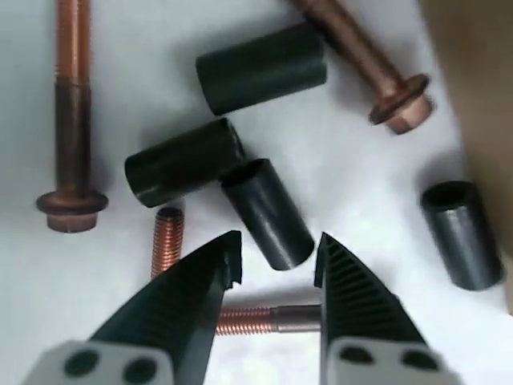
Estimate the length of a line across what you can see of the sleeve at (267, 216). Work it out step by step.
Physical size ≈ 1.7 cm
Edge pixels: (247, 229), (292, 202)
Size in the image = √((292 − 247)² + (229 − 202)²) = 52 px
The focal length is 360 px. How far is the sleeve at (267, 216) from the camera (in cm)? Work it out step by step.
Distance from the camera = focal length × physical size / size in the image = 360 × 1.7 / 52 = 11.8 cm
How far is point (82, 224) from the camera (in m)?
0.114
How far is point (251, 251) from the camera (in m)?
0.135
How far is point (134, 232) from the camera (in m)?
0.130
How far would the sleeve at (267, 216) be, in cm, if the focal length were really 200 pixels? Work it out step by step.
Distance from the camera = focal length × physical size / size in the image = 200 × 1.7 / 52 = 6.5 cm
